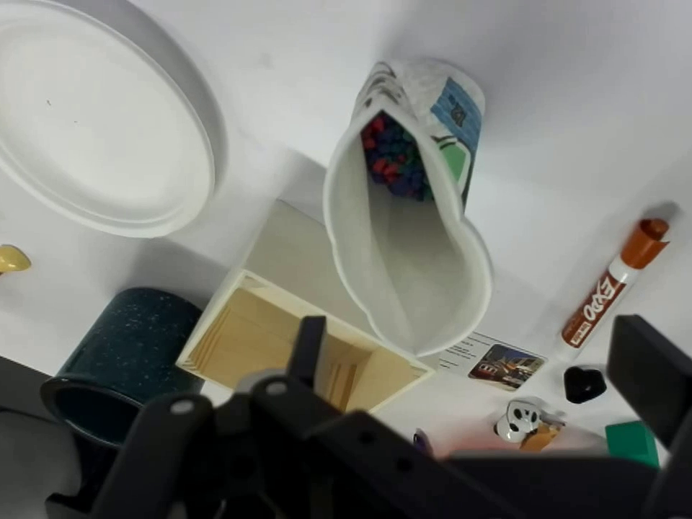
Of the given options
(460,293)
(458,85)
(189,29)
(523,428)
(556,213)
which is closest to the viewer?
(460,293)

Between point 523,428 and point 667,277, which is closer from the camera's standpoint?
point 667,277

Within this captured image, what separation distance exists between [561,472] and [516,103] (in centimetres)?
20.8

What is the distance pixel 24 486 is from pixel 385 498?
1.362 metres

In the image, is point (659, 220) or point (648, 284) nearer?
point (659, 220)

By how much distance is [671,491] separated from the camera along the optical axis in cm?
7.3

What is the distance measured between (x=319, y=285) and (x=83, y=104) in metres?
0.176

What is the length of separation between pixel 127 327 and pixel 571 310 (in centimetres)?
31.6

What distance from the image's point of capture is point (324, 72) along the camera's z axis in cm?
27.1

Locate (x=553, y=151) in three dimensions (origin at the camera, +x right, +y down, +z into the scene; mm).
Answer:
(108, -56, 269)

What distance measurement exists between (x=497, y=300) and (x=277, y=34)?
0.213m

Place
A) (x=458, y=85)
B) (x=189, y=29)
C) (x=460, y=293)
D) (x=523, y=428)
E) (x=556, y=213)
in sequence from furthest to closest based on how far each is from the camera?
(x=523, y=428)
(x=556, y=213)
(x=189, y=29)
(x=458, y=85)
(x=460, y=293)

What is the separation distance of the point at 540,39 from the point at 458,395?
0.965 feet

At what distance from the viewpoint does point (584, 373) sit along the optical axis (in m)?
0.373

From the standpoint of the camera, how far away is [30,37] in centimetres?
29.3

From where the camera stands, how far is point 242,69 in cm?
28.1

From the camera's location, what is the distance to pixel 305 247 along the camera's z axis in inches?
12.66

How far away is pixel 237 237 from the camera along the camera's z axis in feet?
1.215

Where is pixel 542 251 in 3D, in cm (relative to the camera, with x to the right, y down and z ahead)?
(12.0, -0.5, 31.6)

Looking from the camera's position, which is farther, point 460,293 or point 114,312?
point 114,312

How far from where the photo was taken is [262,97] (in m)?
0.290

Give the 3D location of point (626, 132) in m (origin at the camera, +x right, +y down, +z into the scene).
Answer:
(0.138, -0.062, 0.254)

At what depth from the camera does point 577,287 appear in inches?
12.95
